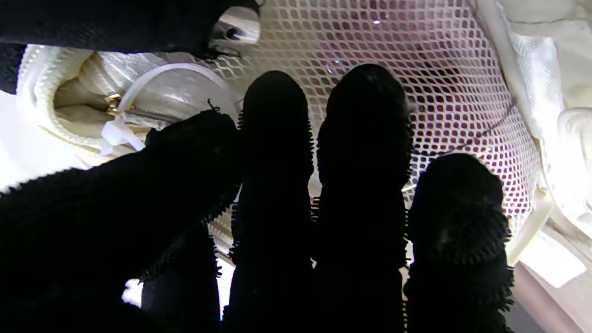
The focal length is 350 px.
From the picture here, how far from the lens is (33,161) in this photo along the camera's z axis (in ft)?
1.47

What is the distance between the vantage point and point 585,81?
0.421 ft

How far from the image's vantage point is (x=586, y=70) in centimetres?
12.5

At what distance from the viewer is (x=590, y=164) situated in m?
0.16

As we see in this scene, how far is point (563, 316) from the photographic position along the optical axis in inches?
17.95

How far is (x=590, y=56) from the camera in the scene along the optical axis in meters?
0.12
